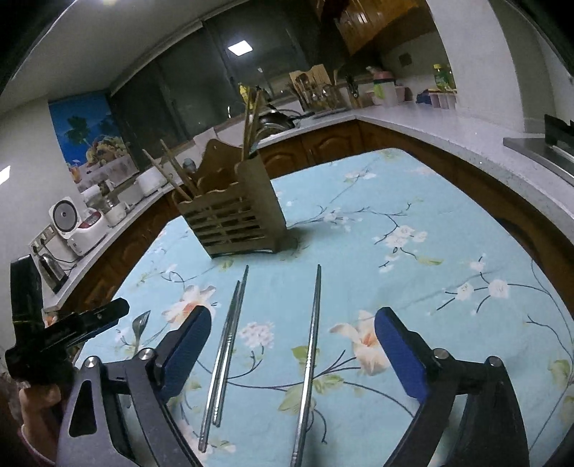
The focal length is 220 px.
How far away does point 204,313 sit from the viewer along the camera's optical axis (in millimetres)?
101

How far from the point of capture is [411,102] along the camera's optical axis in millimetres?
986

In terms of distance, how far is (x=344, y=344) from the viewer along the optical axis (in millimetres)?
165

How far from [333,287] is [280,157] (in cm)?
110.0

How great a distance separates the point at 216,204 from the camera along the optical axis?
0.944ft

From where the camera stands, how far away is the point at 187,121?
162.1 centimetres

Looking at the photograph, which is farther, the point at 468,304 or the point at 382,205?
the point at 382,205

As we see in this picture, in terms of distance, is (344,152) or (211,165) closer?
(211,165)

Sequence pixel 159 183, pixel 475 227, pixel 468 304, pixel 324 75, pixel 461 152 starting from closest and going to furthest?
pixel 468 304
pixel 475 227
pixel 461 152
pixel 324 75
pixel 159 183

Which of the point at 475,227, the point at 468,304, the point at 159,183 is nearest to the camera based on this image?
the point at 468,304

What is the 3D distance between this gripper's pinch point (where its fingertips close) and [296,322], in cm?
8.1

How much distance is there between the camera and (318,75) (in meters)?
1.172

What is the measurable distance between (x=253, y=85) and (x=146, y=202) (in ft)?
4.117

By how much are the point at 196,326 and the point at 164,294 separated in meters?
0.292

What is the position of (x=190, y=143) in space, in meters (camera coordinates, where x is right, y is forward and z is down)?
(-0.863, 1.636, -0.893)

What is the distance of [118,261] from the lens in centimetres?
90.8

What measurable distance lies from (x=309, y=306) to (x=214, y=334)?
0.110m

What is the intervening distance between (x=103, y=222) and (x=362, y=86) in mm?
1971

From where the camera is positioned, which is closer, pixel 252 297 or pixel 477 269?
pixel 477 269

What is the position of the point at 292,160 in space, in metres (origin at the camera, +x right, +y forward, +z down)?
(0.019, 1.178, -0.481)

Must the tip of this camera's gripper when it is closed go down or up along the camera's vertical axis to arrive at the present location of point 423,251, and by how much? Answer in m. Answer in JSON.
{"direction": "up", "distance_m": 0.030}

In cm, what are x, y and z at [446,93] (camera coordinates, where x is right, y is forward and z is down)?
(62.2, 54.2, -60.1)

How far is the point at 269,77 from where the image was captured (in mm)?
1419

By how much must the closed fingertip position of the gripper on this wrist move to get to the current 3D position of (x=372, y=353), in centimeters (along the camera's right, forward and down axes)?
(6.4, 1.9, 4.7)

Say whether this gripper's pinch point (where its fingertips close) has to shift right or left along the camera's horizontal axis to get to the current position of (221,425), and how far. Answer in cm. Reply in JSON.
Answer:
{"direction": "left", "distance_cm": 5.8}

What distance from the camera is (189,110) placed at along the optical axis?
5.140 feet

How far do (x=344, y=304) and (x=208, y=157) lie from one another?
11.28 inches
